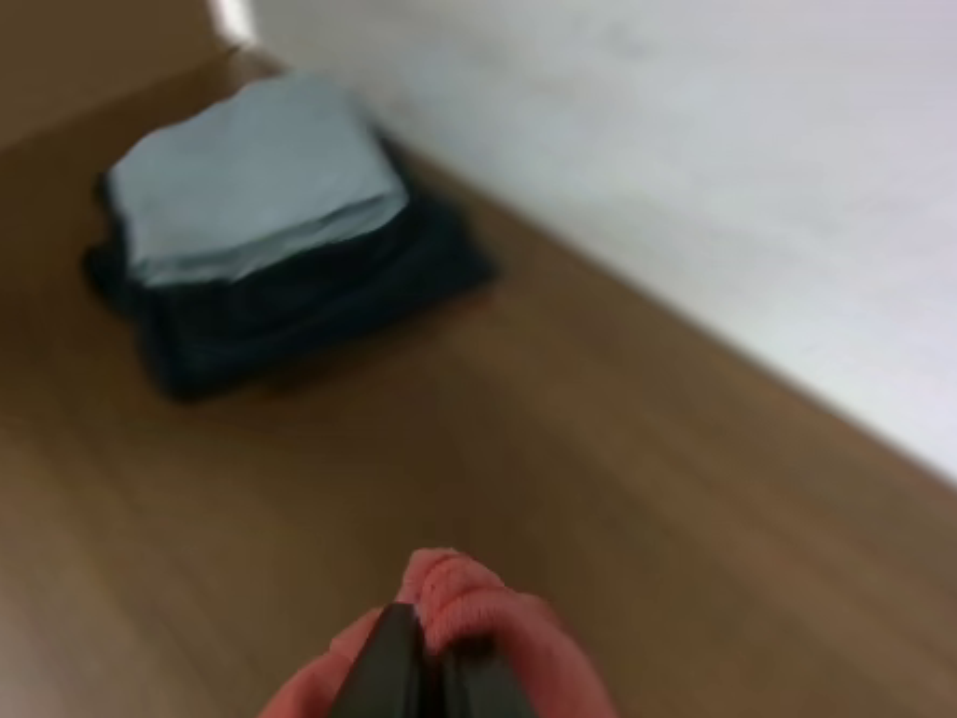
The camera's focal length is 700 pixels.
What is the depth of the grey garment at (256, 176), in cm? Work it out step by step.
Physical size ≈ 20.0 cm
Endpoints: (125, 224), (371, 136)
Size in pixels = √((371 − 125)² + (224 − 136)²) = 261 px
Depth = focal length × physical size ÷ size in pixels = 700 × 20.0 ÷ 261 = 53.6 cm
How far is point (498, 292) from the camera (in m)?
0.55
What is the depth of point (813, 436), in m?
0.46
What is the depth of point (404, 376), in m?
0.50
